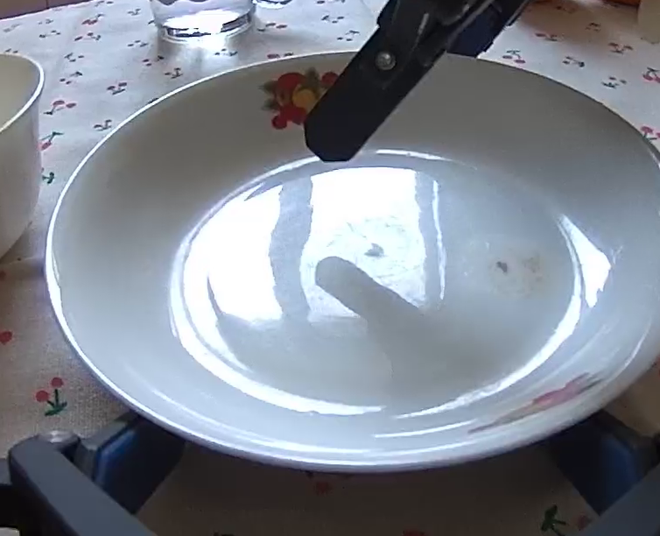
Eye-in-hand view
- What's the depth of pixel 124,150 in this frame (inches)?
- Close to 7.4 inches.
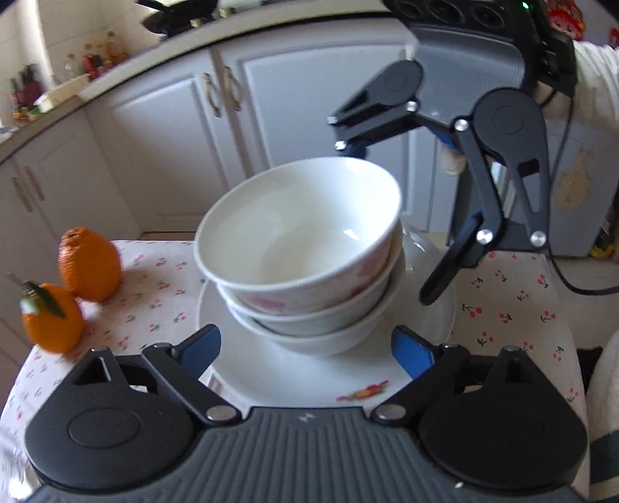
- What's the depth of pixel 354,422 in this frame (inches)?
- Close to 2.1 inches.
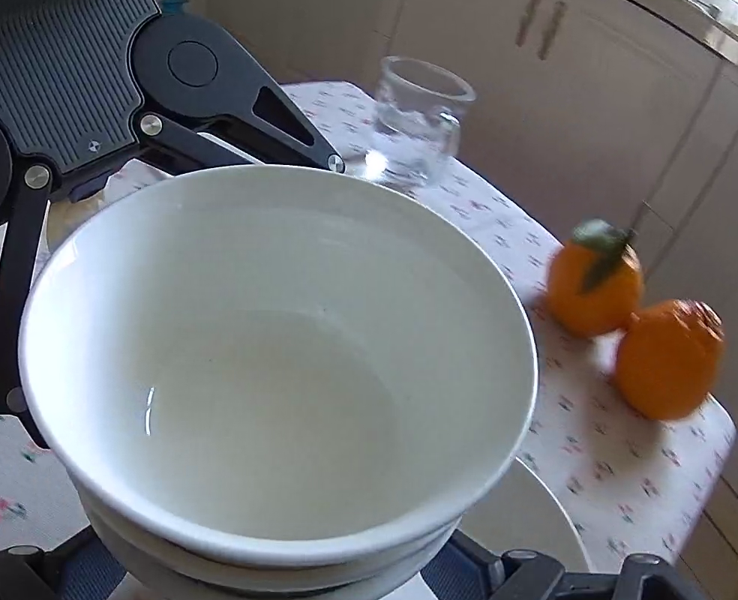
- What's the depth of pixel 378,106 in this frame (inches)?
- Close to 18.7 inches.
